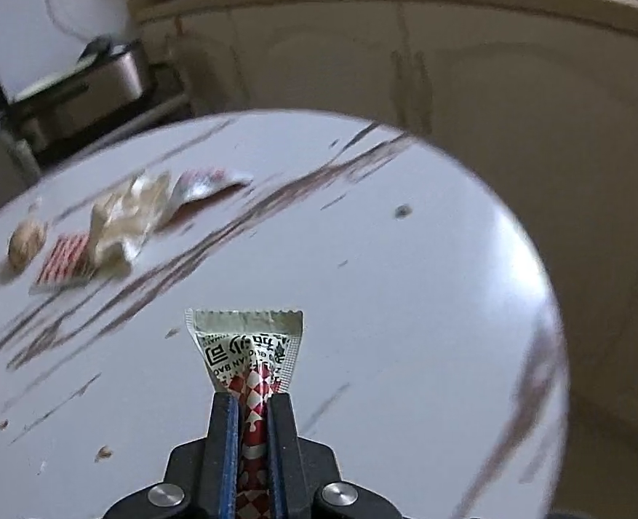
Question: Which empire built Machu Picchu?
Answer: The Inca Empire

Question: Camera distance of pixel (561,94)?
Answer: 0.523 meters

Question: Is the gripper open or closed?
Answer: The gripper is closed around something.

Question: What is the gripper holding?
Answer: It is holding a narrow packet with a red-and-white checked pattern.

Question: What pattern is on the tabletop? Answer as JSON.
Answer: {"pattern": "marble-like veins"}

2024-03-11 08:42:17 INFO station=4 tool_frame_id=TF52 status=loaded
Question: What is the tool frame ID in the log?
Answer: TF52

